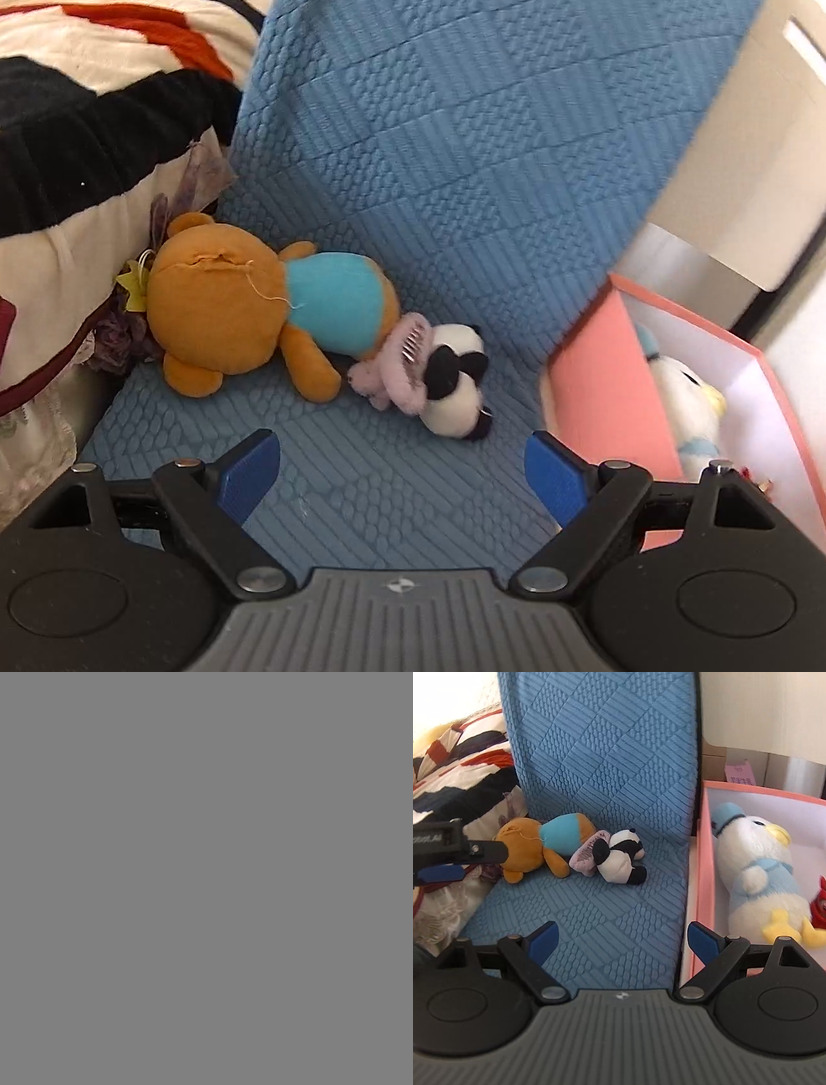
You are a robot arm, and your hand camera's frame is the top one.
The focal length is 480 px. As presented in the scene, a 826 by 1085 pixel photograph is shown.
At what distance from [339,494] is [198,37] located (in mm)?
448

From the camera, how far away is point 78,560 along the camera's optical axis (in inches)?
2.18

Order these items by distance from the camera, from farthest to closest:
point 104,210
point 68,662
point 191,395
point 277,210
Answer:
point 277,210 > point 191,395 > point 104,210 > point 68,662

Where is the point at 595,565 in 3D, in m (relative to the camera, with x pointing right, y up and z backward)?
(0.029, -0.036, -0.065)

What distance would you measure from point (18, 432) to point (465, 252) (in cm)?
38.4

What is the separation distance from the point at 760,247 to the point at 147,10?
2.497ft

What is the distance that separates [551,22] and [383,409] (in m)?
0.346

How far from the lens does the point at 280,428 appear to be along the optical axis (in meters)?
0.356

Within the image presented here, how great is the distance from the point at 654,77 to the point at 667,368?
0.267 m

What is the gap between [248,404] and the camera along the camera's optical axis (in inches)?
14.09

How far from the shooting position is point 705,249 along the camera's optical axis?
49.1 centimetres

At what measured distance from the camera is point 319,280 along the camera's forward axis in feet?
1.208

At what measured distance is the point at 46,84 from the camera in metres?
0.231

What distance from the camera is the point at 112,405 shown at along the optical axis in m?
0.308

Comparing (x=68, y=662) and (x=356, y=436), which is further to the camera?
(x=356, y=436)

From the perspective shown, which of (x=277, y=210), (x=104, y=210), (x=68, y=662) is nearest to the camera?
(x=68, y=662)

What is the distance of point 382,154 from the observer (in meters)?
0.384

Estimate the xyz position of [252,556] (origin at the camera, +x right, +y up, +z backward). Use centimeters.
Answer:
(-2.5, -3.5, -6.7)

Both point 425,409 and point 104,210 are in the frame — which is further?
point 425,409

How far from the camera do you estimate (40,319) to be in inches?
8.34

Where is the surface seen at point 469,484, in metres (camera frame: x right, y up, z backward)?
(0.047, -0.124, -0.387)

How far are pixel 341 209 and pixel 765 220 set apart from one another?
50.4 cm

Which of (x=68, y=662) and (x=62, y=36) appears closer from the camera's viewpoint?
(x=68, y=662)
